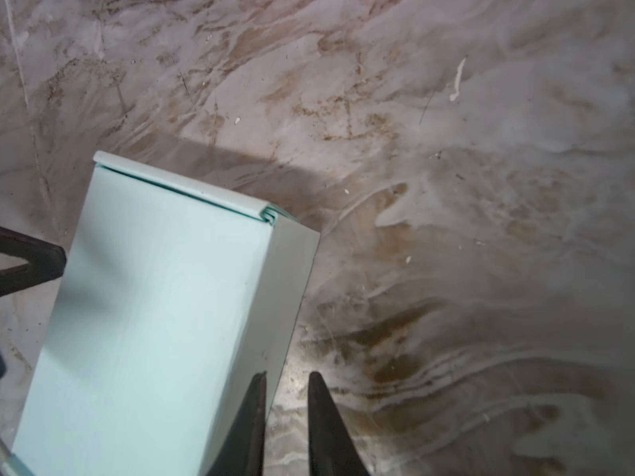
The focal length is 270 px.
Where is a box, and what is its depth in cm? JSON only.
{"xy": [188, 268], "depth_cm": 10.6}
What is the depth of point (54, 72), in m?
0.22
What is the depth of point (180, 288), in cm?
10.7
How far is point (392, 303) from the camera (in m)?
0.12
